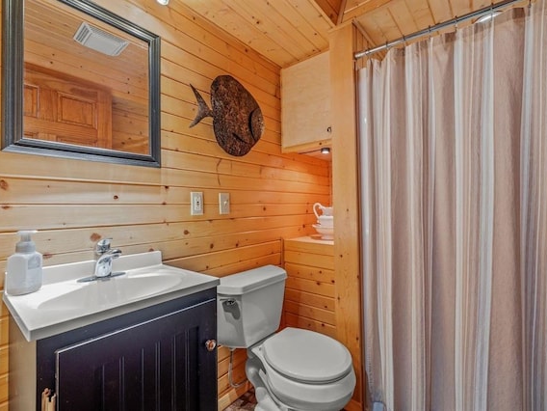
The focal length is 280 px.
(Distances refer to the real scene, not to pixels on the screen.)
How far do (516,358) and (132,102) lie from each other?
1.88m

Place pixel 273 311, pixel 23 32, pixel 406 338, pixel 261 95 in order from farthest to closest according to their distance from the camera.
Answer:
pixel 261 95 → pixel 273 311 → pixel 406 338 → pixel 23 32

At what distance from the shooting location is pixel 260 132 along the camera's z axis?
73.4 inches

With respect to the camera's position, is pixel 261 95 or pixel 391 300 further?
pixel 261 95

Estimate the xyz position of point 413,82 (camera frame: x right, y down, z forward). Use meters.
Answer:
(0.67, -0.58, 1.30)

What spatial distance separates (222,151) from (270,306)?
0.93 m

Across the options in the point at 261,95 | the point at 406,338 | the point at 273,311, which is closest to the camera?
the point at 406,338

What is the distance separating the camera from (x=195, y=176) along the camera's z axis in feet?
4.94

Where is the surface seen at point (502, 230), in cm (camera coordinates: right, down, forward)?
(90, 10, 107)

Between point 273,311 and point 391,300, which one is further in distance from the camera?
point 273,311

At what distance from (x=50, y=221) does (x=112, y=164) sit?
31 cm

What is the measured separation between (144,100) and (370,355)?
5.53ft

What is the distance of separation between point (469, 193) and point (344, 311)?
857mm

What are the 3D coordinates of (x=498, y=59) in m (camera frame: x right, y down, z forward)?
(0.91, -0.59, 1.09)

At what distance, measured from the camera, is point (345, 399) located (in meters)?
1.16

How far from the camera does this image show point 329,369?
3.92 ft

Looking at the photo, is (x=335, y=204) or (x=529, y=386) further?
(x=335, y=204)

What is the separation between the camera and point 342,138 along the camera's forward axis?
60.3 inches

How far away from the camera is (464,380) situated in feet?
3.73

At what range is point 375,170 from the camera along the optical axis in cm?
147

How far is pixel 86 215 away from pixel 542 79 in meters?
1.81

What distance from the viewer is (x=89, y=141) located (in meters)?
1.13

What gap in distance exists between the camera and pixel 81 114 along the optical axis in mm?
1122
